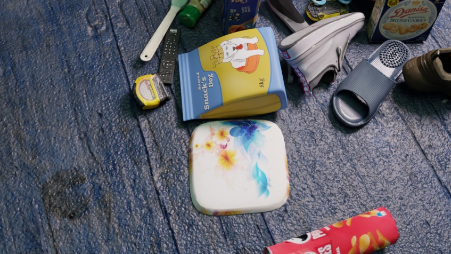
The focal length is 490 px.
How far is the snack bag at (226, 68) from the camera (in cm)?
98.4
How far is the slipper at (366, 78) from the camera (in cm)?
105.2
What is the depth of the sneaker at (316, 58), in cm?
106.5
